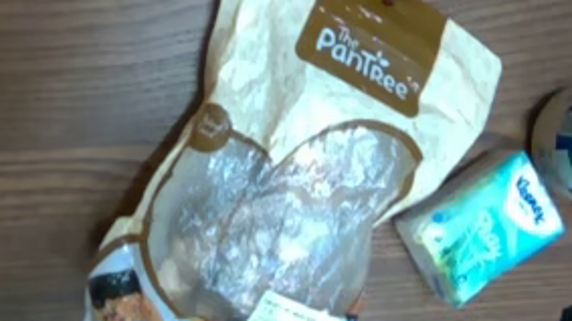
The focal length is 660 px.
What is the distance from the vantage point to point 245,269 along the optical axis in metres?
0.308

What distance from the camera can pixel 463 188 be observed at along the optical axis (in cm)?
35.0

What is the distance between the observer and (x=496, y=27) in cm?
37.0

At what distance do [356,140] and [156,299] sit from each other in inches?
4.72

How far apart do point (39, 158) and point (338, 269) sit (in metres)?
0.157

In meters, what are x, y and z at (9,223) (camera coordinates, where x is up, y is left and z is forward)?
(-0.031, 0.138, 0.320)

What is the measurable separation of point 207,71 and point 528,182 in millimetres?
174

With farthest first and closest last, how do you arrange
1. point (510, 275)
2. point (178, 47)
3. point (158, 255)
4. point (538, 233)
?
point (510, 275)
point (538, 233)
point (178, 47)
point (158, 255)

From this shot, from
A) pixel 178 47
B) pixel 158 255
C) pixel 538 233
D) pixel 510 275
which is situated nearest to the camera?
pixel 158 255

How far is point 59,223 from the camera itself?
1.071 ft

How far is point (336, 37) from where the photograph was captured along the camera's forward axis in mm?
313

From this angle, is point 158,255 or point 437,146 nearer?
point 158,255

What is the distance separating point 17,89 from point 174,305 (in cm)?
13.0

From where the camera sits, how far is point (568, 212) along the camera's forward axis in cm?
39.3

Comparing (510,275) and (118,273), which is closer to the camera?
(118,273)

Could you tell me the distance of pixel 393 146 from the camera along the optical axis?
325 millimetres

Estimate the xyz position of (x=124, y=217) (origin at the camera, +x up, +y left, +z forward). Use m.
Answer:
(-0.029, 0.083, 0.334)

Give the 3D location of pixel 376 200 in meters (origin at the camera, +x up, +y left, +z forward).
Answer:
(-0.019, -0.044, 0.330)

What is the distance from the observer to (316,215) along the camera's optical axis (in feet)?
1.034

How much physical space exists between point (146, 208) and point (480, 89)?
0.181 meters

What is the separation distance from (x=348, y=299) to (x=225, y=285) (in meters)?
0.064

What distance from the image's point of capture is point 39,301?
32.8cm
